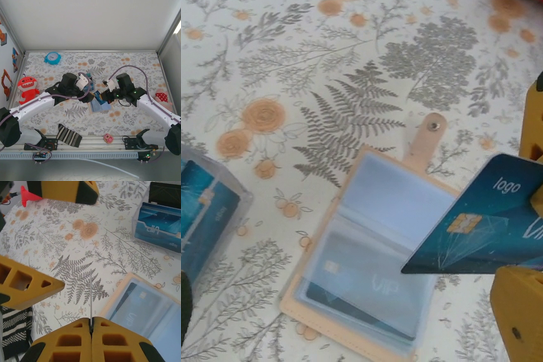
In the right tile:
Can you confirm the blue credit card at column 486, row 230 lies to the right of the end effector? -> yes
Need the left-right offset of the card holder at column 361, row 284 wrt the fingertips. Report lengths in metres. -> right: 0.018 metres
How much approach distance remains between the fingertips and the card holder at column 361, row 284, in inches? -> roughly 4.6 inches
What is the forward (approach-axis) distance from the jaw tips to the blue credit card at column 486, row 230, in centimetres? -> roughly 2.3 centimetres
